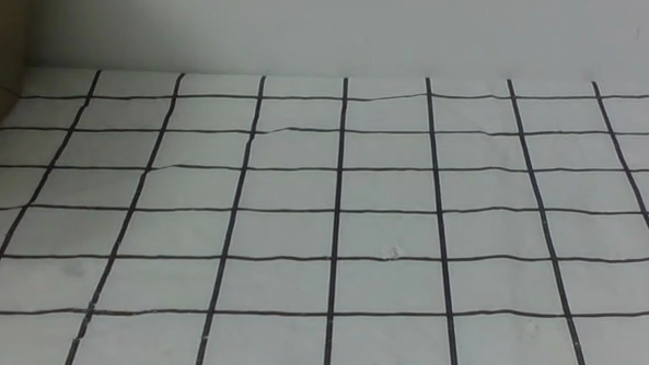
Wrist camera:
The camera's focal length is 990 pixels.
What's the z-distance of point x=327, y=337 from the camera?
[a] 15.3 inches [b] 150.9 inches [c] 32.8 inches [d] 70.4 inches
a
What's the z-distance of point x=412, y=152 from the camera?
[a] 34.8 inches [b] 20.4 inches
b
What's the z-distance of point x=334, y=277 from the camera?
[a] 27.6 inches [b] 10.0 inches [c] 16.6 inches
c
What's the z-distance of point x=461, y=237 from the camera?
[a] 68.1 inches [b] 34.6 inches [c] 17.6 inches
c
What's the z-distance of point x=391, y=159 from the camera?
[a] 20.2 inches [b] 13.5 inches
a
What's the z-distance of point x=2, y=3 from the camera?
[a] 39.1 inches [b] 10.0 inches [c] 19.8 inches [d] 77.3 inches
c
